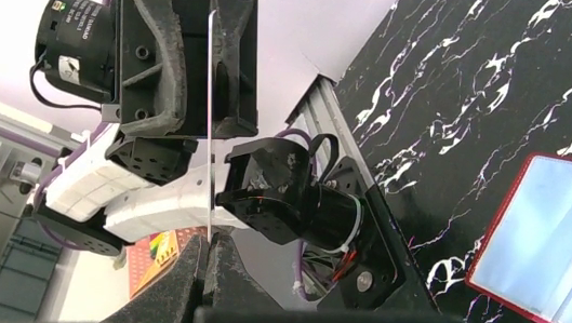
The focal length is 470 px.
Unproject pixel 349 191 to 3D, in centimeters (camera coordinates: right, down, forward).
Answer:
(6.9, 3.4, 52.7)

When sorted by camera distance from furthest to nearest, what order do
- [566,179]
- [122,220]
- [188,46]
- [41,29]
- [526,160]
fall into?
[122,220] > [526,160] > [566,179] > [41,29] > [188,46]

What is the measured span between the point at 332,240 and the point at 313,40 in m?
0.348

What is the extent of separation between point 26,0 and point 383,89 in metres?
0.478

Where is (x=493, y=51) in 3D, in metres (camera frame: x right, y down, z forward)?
(0.179, -0.095, 0.434)

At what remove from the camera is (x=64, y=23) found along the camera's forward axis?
0.915 feet

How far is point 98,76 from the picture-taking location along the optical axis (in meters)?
0.291

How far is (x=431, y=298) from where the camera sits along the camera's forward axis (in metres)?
0.376

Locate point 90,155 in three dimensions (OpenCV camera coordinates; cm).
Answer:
(-18.4, -0.6, 42.5)

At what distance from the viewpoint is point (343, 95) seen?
0.652 meters

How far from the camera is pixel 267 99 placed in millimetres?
747

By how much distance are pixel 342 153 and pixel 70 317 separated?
2.148 metres

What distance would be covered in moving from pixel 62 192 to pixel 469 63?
0.421 meters

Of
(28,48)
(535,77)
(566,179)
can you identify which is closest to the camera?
(566,179)

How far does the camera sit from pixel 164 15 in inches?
7.61

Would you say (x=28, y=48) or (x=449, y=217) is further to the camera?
(x=28, y=48)

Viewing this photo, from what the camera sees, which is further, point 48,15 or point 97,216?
point 97,216

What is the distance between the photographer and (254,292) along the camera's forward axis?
0.302ft

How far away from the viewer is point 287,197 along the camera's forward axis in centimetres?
41.1

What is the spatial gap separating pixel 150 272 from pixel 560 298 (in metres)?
0.721

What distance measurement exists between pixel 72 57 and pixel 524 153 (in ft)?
1.047

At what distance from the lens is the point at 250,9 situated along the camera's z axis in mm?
212

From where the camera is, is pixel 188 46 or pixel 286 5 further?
pixel 286 5
